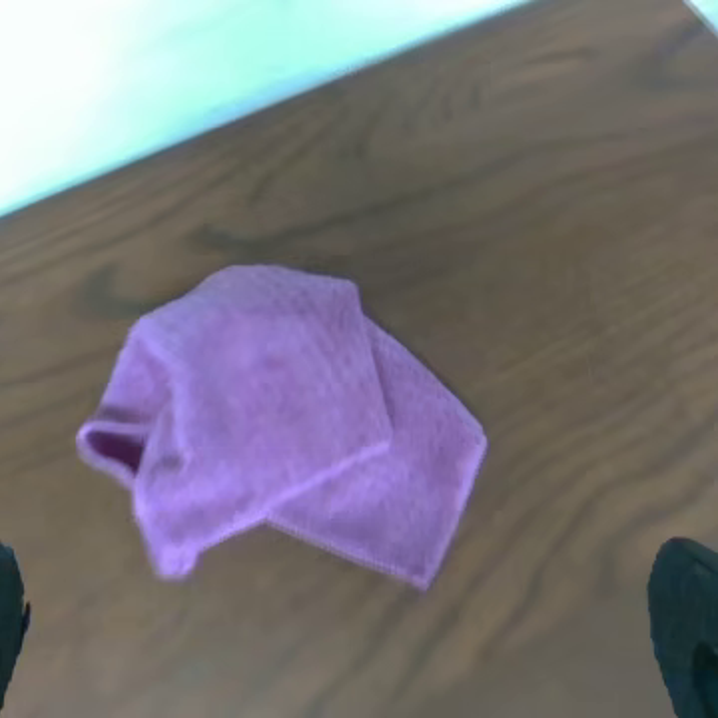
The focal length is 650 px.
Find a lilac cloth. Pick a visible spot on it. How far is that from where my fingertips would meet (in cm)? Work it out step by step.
Where the fingertips would meet: at (324, 593), depth: about 9.5 cm
Lilac cloth: at (276, 421), depth: about 31.9 cm
Ahead = object depth - fingertip depth = 31.9 - 9.5 = 22.4 cm
Right of the fingertips: about -2.4 cm
Down from the fingertips: about -0.3 cm
Straight-line distance = sqrt(ahead^2 + right^2 + down^2) = sqrt(22.4^2 + (-2.4)^2 + (-0.3)^2) = 22.5 cm
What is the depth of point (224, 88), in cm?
40.8
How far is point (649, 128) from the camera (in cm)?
41.4
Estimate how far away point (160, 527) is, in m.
0.307
